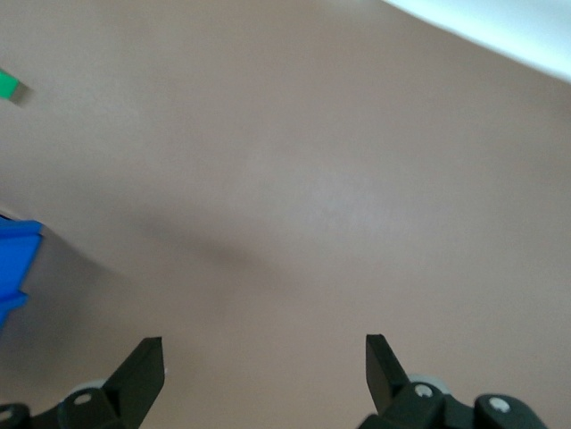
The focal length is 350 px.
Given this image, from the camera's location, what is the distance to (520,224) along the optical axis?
543mm

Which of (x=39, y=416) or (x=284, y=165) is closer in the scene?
(x=39, y=416)

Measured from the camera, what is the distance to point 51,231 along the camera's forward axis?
1.840ft

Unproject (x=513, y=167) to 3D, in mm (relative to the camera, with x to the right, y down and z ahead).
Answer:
(356, -76, 540)

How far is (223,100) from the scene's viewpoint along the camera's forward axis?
0.549 metres

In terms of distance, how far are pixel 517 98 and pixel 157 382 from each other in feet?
2.051

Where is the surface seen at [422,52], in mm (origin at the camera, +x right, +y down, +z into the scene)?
(212, -257, 538)

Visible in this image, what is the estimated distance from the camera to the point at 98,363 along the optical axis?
0.564 metres

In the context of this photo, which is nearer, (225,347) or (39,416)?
(39,416)

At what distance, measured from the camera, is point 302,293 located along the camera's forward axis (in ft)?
1.819

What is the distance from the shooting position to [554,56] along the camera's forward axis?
52.5 centimetres

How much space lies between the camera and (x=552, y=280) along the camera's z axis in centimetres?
54.4

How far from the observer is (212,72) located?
549 mm

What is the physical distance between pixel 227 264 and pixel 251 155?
18.0 centimetres

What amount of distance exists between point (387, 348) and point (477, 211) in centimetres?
49.2

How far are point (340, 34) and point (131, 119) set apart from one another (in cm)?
35.9

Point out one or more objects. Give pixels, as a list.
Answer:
- green cube (7, 85)
